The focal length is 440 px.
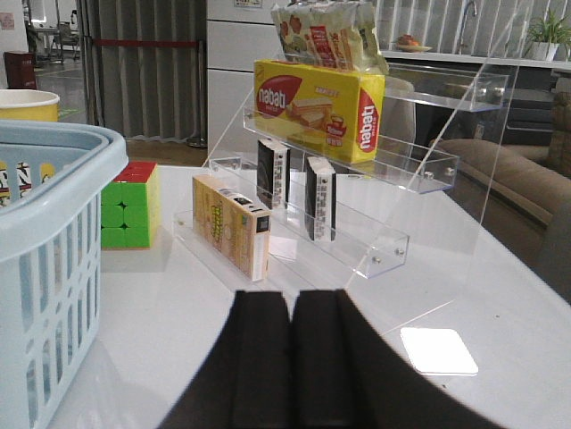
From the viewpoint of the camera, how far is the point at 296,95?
52.3 cm

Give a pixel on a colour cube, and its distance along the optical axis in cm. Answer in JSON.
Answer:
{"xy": [130, 206], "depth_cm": 54.5}

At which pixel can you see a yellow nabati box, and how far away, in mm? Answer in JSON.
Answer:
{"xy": [318, 107], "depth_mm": 496}

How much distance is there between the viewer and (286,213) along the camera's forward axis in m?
0.487

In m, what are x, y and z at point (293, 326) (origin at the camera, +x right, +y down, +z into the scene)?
(0.002, 0.028, 0.101)

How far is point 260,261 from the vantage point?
0.499 meters

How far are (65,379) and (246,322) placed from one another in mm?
293

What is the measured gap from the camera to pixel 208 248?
0.578m

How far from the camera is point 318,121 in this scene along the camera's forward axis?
50.0cm

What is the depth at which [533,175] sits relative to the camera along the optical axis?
125.5 cm

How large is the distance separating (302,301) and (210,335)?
0.336m

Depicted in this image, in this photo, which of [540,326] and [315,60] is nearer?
[540,326]

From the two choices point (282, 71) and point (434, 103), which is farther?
point (282, 71)

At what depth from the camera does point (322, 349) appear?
3.59 inches

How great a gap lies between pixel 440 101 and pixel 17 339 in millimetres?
402

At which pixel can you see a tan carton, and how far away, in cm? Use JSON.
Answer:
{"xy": [232, 224], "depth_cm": 51.4}

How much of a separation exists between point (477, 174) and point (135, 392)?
37.2cm

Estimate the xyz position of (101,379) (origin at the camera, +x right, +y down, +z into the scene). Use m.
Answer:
(-0.148, 0.143, 0.361)

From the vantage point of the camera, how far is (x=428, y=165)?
39.1cm

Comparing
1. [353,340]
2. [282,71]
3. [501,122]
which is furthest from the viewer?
[282,71]
